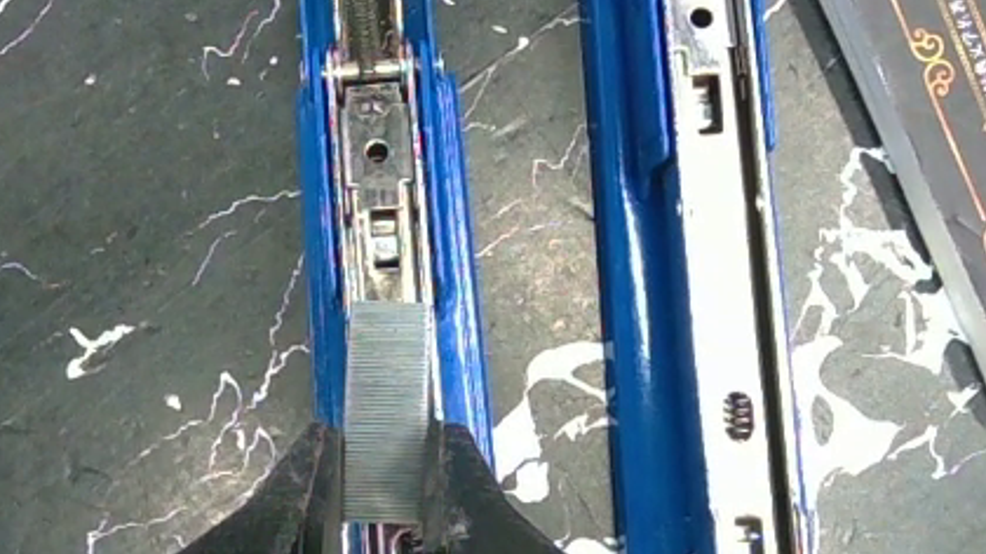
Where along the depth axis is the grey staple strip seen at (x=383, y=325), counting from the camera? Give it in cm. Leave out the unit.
15.1
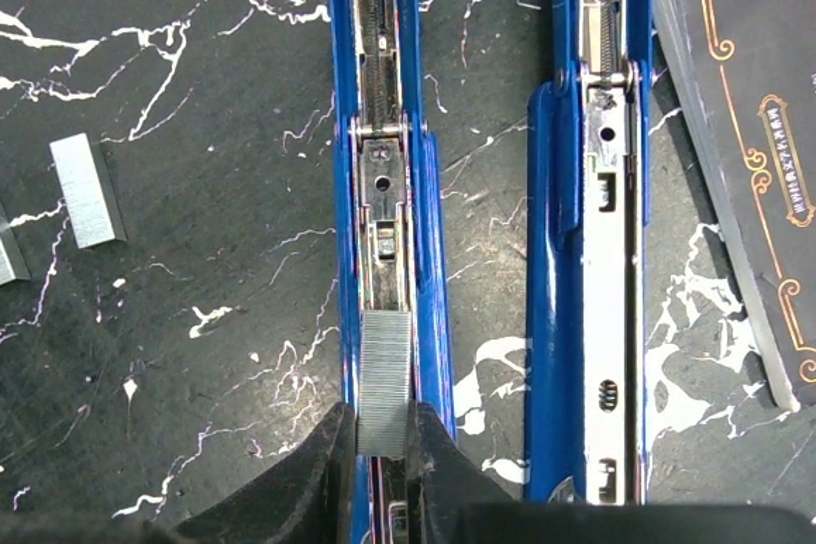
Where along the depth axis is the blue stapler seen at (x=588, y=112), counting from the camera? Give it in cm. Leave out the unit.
16.4
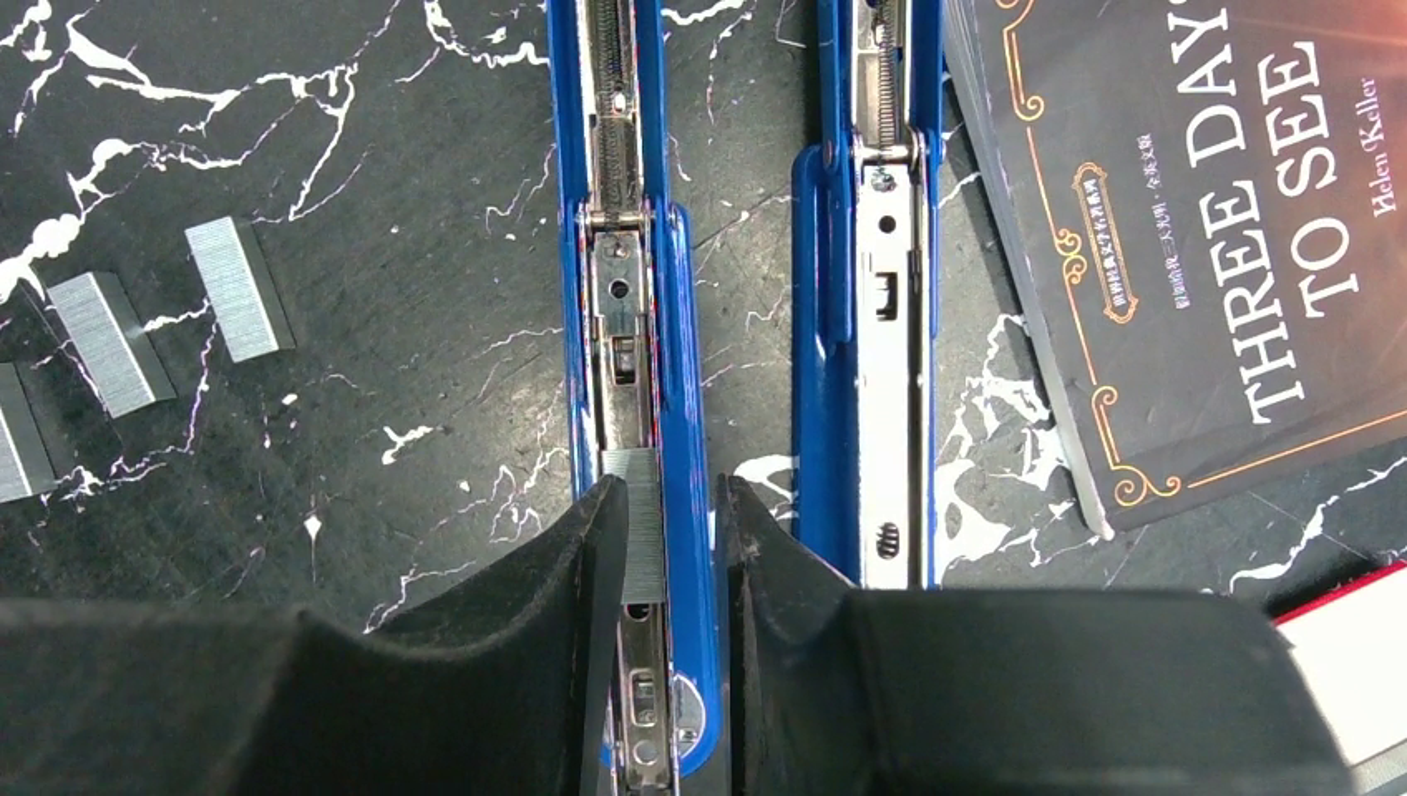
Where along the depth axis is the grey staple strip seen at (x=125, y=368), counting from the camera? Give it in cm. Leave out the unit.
17.8
